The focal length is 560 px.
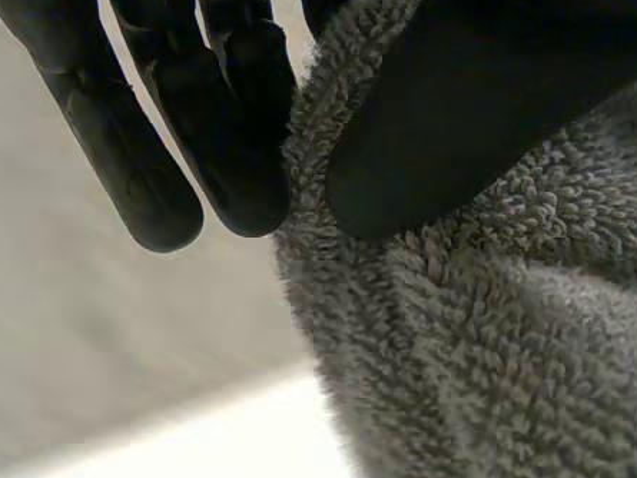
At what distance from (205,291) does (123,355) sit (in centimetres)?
10.5

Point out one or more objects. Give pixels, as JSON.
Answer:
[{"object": "towel", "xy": [544, 379]}]

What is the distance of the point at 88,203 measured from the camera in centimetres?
52.1

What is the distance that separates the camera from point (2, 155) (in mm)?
476

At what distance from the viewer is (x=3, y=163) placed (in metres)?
0.477

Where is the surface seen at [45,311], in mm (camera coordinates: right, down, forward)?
(-244, 65, 496)

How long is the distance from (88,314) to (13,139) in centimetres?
16.8

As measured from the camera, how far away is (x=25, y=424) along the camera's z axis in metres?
0.481

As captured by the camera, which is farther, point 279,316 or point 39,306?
point 279,316

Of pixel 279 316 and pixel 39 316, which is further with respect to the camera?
pixel 279 316

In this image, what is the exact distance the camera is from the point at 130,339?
544mm

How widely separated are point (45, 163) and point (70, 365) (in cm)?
18.4

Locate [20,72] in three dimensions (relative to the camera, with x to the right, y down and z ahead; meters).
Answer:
(-0.259, -0.145, 0.486)

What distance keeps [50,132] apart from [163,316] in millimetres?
204

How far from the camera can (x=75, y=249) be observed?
1.683 feet

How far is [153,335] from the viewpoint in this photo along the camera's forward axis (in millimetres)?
559

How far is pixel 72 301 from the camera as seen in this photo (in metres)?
0.511
